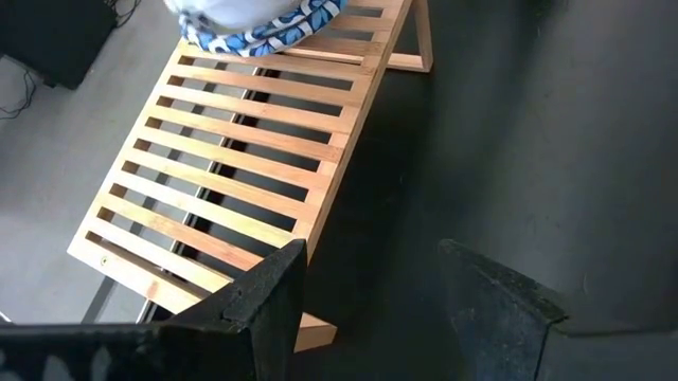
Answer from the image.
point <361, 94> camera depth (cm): 30.0
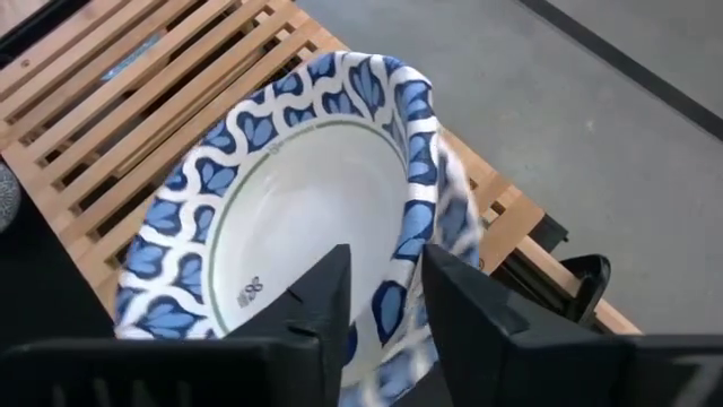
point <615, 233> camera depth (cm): 118.6
